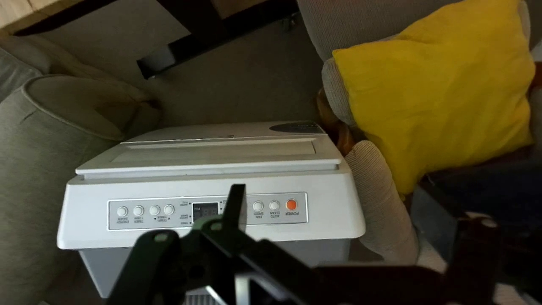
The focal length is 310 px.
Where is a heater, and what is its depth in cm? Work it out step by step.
Position in the image: (203, 186)
Edges: (59, 224), (354, 180)
Size in pixels = √((354 − 59)² + (224 − 180)²) = 298 px
Actual size ≈ 46.9 cm
Distance = focal length × actual size ÷ size in pixels = 310 × 46.9 ÷ 298 = 48.8 cm
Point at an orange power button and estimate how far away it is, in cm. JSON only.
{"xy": [291, 205], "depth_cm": 47.9}
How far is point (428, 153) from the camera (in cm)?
76.2
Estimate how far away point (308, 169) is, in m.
0.50
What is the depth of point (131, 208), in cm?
48.9
